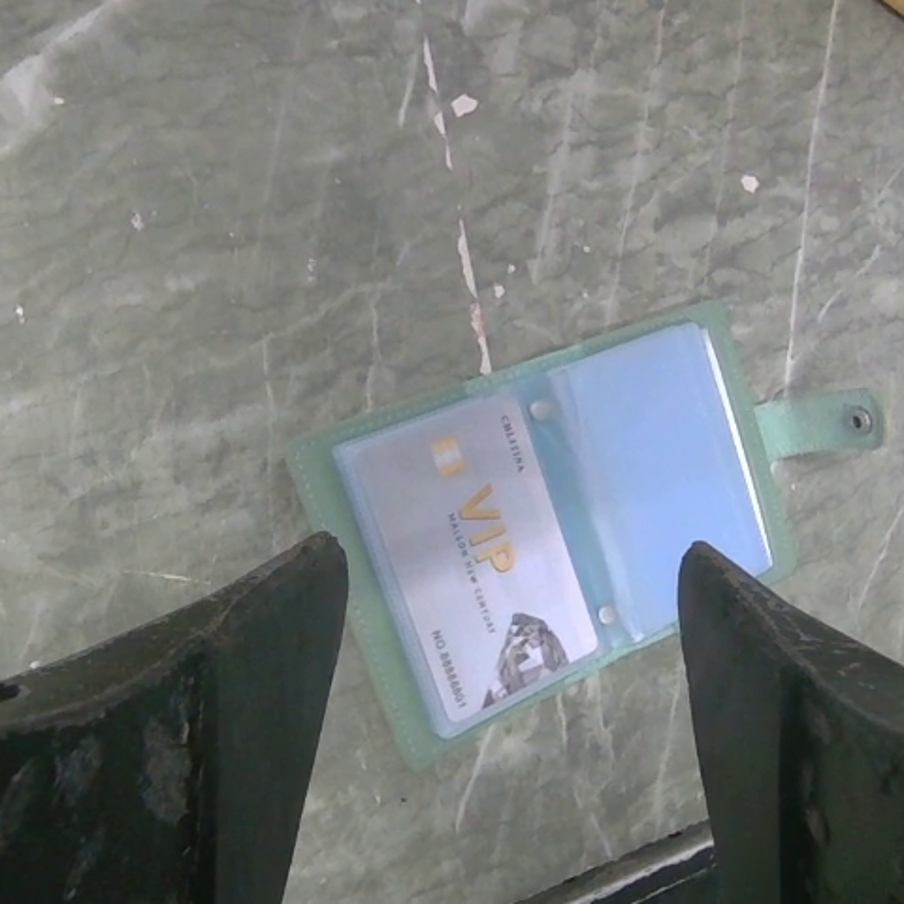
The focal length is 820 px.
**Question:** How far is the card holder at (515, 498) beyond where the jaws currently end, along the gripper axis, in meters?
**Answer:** approximately 0.069 meters

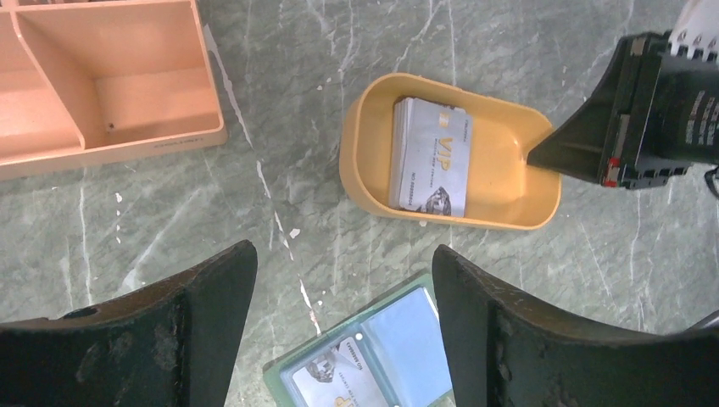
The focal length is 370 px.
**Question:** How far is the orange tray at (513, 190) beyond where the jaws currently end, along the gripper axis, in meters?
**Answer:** approximately 0.145 meters

